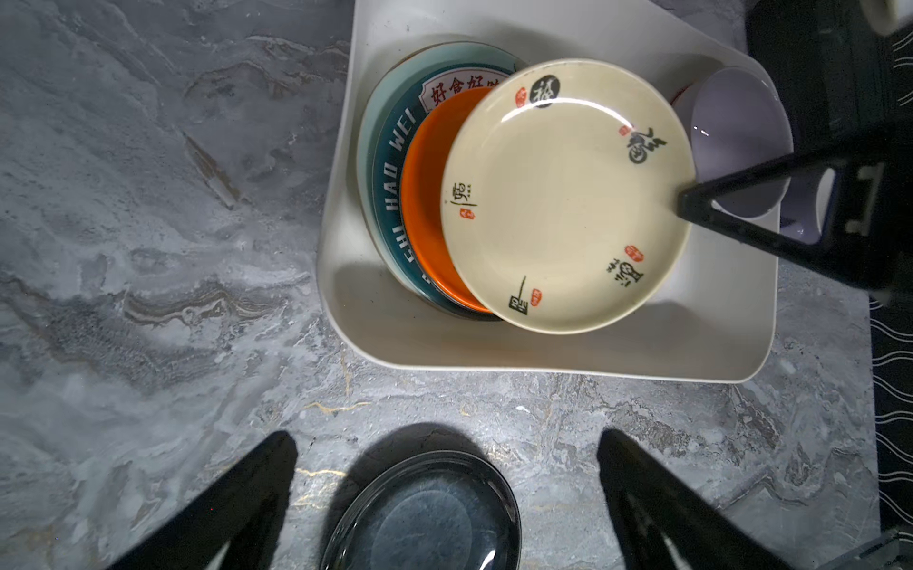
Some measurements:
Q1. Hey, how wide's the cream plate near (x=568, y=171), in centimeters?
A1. Approximately 14.4 centimeters.

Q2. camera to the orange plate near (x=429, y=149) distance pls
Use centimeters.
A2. I'd say 21.0 centimeters.

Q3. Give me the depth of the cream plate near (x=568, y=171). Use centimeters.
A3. About 20.4 centimeters.

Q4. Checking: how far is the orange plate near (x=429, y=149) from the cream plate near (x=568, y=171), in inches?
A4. Estimated: 3.6 inches.

